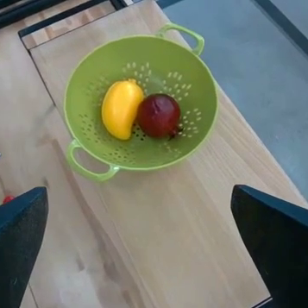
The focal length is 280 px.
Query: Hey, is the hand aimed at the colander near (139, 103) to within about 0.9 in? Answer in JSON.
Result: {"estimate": true}
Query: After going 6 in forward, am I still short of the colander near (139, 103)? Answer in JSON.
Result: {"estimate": true}
